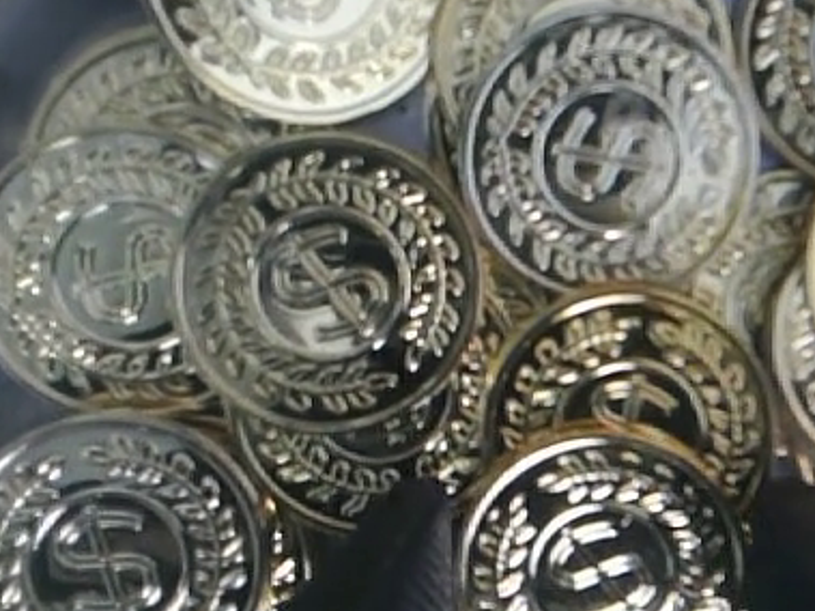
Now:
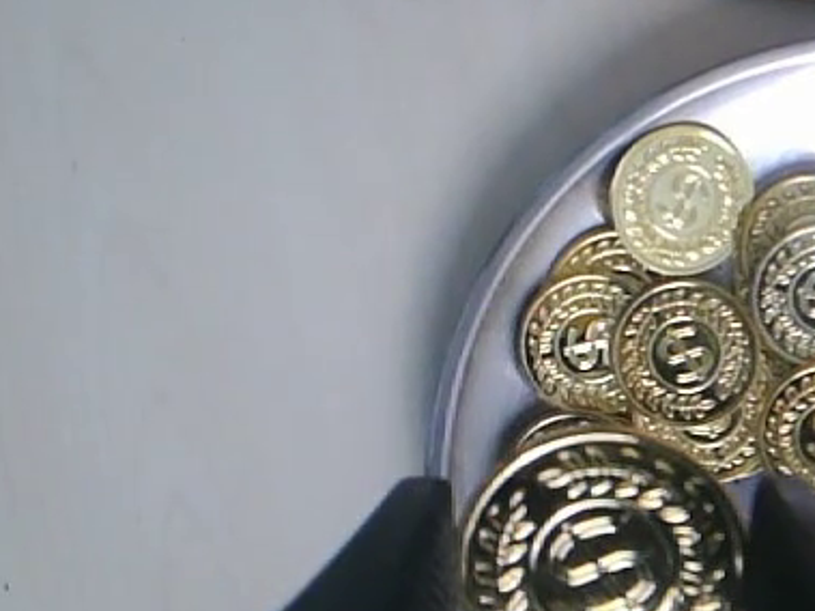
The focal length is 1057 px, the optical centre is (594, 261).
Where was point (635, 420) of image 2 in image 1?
[229, 421]
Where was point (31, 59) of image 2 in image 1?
out of view
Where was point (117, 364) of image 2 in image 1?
out of view
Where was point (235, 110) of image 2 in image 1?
out of view
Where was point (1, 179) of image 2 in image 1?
out of view
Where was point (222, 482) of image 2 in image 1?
out of view
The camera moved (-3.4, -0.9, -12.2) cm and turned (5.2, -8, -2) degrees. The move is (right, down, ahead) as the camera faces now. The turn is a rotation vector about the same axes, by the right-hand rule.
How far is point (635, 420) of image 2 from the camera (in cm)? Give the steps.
In image 1: (229, 421)
Lens distortion: small
With the camera's turn undone = (229, 421) rotated by (-5.2, 8, 2) degrees = (376, 503)
Disparity in x = 376 - 635 = -259 px
Pixels from centre = 376 - 594 = -218 px
Depth = (focal length * move right - pixels from centre * move ahead) / disparity = (1057 * (-3.4) - (-218) * (-12.2)) / (-259) = (-3593.8 - 2659.6) / (-259) = -6253.4 / (-259) = 24.1 cm
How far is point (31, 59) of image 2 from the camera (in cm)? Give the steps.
In image 1: out of view, so can't triangulate
Depth by eye ≈ 27.3 cm
